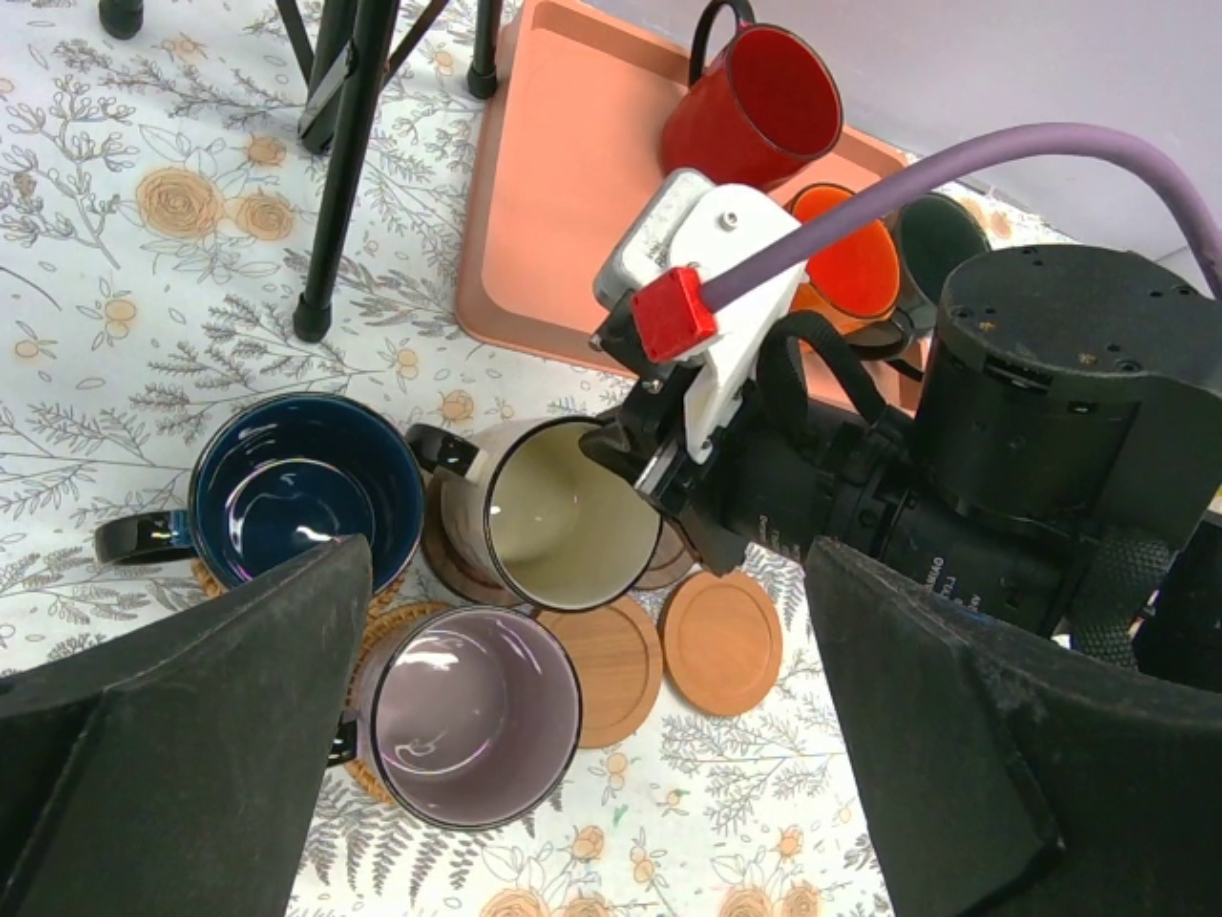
If the photo were flipped upside down, which of the navy cup at column 308, row 469 or the lilac cup at column 468, row 696 would end up nearer the top edge?
Answer:
The lilac cup
Does the right side of the frame lie nearer to the navy cup at column 308, row 469 than the left side does?
Answer:
No
